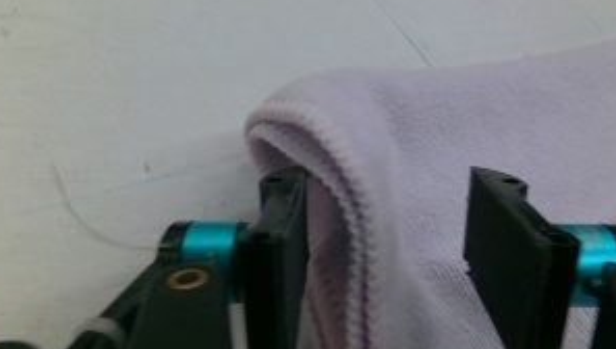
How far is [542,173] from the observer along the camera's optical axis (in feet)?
0.570

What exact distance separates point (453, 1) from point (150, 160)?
174 mm

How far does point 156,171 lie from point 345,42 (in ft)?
0.318

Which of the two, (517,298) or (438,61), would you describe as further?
(438,61)

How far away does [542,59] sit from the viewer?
0.673ft

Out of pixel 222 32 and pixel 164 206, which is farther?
pixel 222 32

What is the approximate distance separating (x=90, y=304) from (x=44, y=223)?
0.026 metres

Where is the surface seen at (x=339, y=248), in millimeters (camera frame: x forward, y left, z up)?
(98, -7, -16)

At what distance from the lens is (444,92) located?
0.170 metres

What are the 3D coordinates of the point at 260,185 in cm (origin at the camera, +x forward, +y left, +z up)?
(9.4, 1.0, -0.2)

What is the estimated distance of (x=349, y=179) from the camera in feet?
0.320

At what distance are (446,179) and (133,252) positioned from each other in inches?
4.14

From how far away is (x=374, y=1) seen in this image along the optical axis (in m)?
0.212

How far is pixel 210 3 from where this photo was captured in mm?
186

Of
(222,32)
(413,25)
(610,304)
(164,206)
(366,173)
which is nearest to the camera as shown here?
(610,304)

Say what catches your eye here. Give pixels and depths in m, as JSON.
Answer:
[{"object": "towel", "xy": [440, 140], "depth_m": 0.166}]

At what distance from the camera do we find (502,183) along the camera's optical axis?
0.309 ft

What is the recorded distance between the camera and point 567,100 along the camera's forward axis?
0.197m
